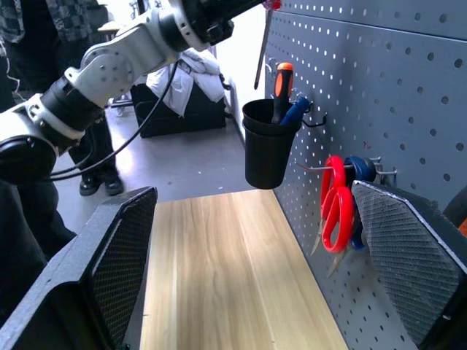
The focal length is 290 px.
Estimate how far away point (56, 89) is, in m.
0.311
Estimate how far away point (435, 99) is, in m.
0.207
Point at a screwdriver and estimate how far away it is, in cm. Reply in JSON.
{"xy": [284, 80], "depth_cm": 37.0}
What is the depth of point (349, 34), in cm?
30.1
